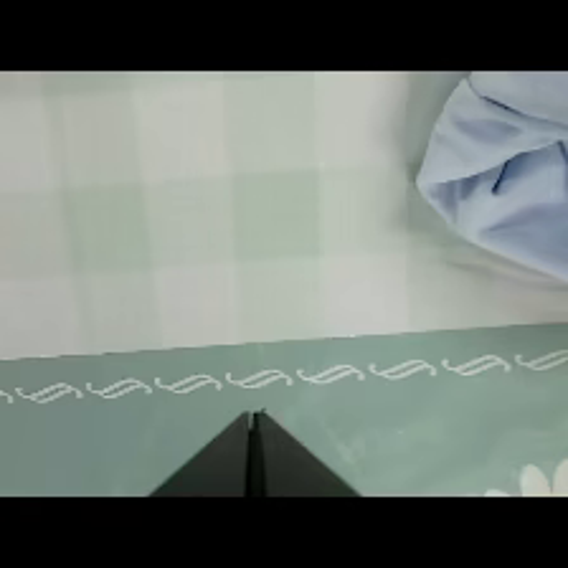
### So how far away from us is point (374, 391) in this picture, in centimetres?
30.6 centimeters.

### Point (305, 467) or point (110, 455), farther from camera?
Point (110, 455) is the more distant one.

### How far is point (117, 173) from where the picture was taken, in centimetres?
About 27.9 centimeters from the camera.

